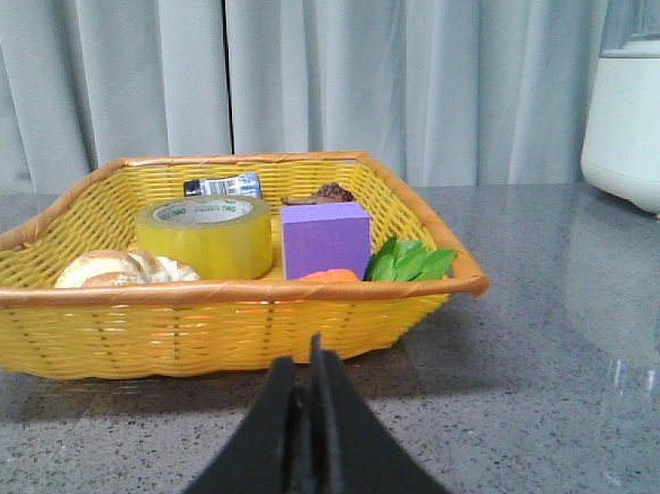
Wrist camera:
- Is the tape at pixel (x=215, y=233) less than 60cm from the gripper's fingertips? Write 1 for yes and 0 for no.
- 1
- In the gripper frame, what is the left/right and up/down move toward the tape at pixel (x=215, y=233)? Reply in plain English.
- The alignment correction needed for the tape at pixel (x=215, y=233) in the gripper's own frame is 6.6cm to the left and 6.6cm down.
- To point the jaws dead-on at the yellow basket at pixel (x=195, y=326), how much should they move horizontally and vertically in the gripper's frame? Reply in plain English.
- To center the yellow basket at pixel (x=195, y=326) on the tool axis, the gripper moves 5.4cm to the left and 6.3cm down.
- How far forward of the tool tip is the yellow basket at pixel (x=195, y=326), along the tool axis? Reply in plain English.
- Along where the gripper points, the separation between its tips and the yellow basket at pixel (x=195, y=326) is 14.4cm.
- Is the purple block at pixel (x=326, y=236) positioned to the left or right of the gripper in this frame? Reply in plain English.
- Compared with the jaws, the purple block at pixel (x=326, y=236) is off to the right.
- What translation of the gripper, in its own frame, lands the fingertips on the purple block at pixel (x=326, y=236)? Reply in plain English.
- The fingertips will meet the purple block at pixel (x=326, y=236) after a gripper-frame move of 1.5cm to the right, 5.5cm down and 25.5cm forward.
